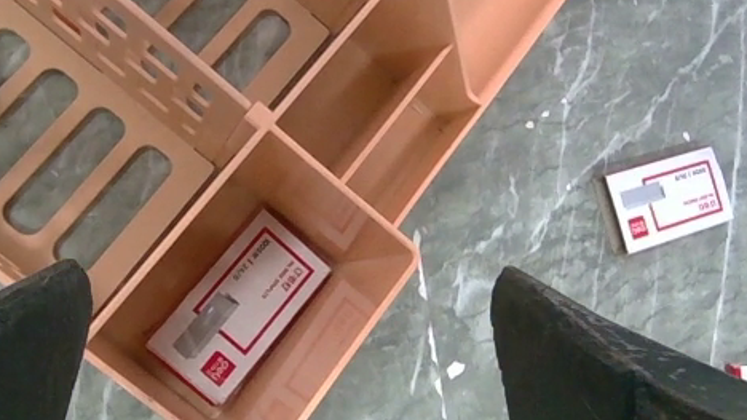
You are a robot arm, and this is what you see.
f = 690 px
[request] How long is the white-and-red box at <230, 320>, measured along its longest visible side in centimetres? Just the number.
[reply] 7
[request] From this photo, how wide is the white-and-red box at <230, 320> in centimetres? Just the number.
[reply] 4
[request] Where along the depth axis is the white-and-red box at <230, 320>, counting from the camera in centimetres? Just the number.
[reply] 26
